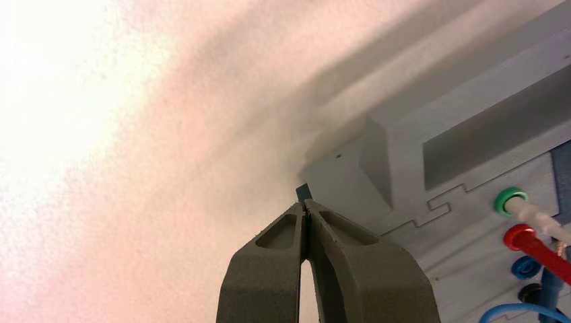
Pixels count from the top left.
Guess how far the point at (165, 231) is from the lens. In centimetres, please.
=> 22.4cm
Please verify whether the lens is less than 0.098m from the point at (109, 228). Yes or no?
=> No
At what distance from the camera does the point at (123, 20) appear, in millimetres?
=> 167mm
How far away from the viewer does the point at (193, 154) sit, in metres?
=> 0.202m
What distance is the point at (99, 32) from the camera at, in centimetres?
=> 16.8cm
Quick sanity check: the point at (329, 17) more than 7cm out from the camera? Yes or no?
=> Yes
